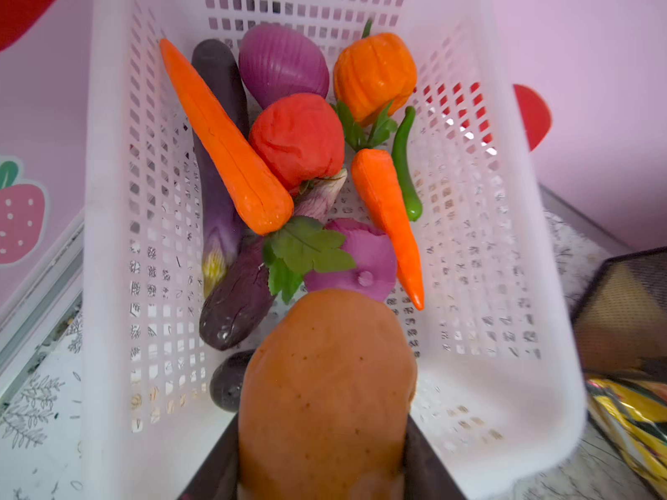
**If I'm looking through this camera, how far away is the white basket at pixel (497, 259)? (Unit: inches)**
8.2 inches

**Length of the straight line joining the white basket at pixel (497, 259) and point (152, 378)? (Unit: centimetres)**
23.3 centimetres

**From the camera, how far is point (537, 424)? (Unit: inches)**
6.6 inches

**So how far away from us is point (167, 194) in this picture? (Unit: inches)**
7.2 inches

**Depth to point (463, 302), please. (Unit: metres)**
0.233 metres

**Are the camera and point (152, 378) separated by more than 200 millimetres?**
no

